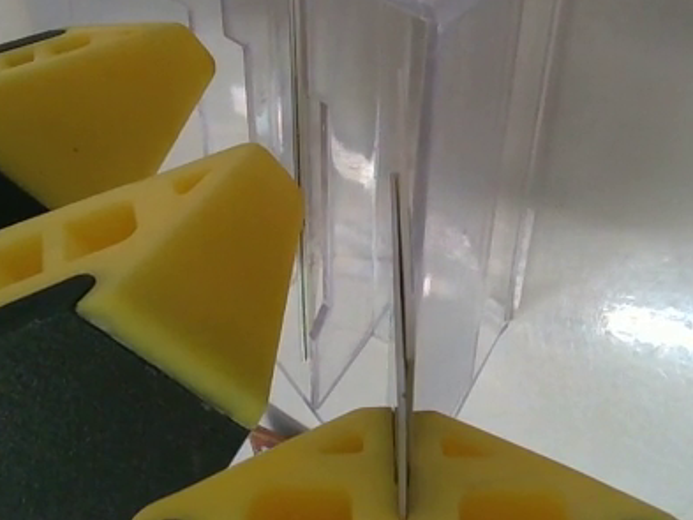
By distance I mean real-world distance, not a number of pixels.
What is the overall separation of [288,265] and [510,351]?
0.098 metres

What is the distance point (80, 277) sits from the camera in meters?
0.091

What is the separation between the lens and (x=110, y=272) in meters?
0.091

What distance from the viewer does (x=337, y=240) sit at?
0.176m

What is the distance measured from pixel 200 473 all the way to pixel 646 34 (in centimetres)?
10.9

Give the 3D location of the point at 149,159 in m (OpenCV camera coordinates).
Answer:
(-0.050, -0.026, 0.178)

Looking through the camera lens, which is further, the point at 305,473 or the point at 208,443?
the point at 208,443

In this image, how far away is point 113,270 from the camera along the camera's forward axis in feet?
0.299

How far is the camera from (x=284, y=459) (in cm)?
7.8

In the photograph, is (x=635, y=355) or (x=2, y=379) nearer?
(x=2, y=379)

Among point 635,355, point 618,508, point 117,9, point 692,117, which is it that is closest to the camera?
point 618,508

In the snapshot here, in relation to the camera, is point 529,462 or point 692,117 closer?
point 529,462

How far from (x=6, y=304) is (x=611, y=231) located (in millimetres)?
118

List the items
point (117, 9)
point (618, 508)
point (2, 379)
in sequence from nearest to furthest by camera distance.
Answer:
1. point (618, 508)
2. point (2, 379)
3. point (117, 9)

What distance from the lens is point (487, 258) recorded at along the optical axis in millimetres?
175

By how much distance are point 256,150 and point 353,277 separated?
0.073 metres

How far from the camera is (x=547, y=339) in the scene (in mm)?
179

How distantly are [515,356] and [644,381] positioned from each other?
0.125ft

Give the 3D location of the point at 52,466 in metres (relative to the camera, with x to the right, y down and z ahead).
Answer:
(-0.039, 0.027, 0.097)

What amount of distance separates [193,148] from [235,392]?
0.184m

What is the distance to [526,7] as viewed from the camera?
137 mm

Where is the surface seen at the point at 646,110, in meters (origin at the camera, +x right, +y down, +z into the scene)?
(0.059, -0.030, 0.131)

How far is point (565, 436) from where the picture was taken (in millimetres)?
189
